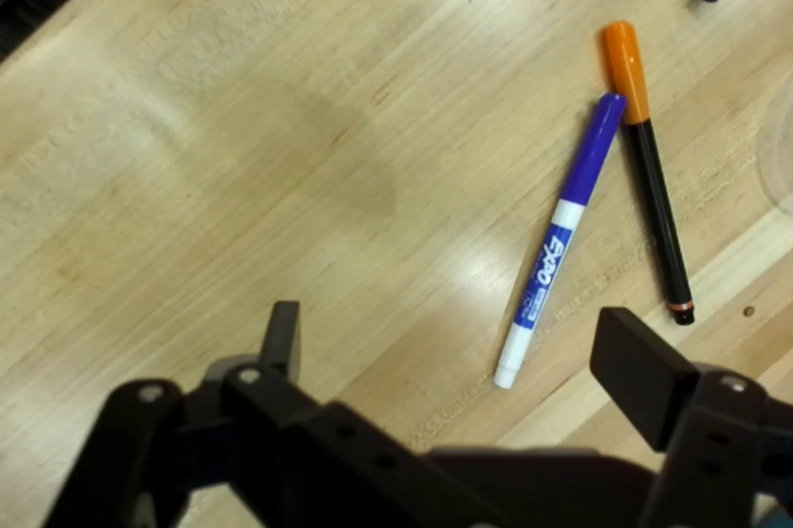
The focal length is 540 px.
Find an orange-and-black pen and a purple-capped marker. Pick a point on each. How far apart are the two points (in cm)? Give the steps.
Orange-and-black pen: pixel (625, 64), depth ~ 21.8 cm
Purple-capped marker: pixel (609, 108), depth ~ 22.0 cm
Difference across the image ~ 1.8 cm
Depth difference = 22.0 - 21.8 = 0.2 cm
Straight-line distance = sqrt(difference across the image**2 + depth difference**2) = sqrt(1.8**2 + 0.2**2) = 1.8 cm
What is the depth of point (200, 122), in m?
0.202
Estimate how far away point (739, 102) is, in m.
0.240
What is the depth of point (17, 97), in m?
0.191
